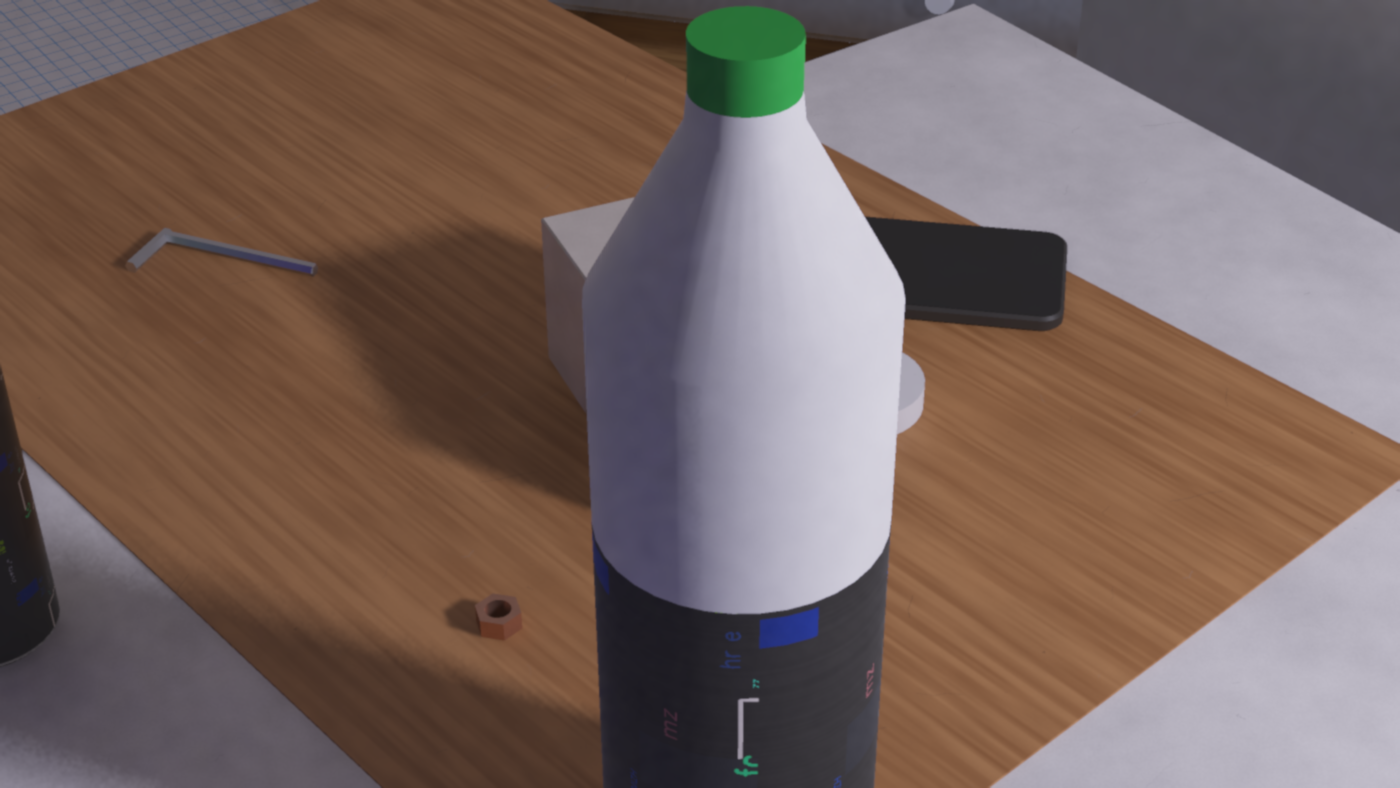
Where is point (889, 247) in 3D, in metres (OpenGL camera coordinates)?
(0.090, 0.070, -1.016)

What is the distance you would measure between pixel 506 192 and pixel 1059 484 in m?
0.342

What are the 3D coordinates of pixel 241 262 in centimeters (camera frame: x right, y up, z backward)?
(-22.0, 6.3, -102.3)

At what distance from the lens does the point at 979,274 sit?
997mm

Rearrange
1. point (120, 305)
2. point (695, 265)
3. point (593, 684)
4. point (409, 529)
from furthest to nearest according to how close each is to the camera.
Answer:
point (120, 305), point (409, 529), point (593, 684), point (695, 265)

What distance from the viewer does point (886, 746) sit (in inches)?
30.05

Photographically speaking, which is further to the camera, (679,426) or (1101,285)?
(1101,285)

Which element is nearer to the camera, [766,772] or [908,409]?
[766,772]

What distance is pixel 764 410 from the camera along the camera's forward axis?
0.549 meters

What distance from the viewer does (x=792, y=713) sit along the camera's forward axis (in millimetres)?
617

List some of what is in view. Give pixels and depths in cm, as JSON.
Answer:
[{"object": "nut", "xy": [497, 609], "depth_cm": 81.7}, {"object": "hex key", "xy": [219, 251], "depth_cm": 102.4}]

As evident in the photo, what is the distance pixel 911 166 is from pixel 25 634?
51.3 cm

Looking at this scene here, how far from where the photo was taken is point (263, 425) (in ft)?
3.013

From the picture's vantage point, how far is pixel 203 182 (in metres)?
1.083

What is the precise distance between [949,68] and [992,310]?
0.254 meters

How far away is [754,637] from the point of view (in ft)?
1.957

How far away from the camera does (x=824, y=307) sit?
54.8 cm

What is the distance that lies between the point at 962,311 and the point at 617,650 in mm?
393
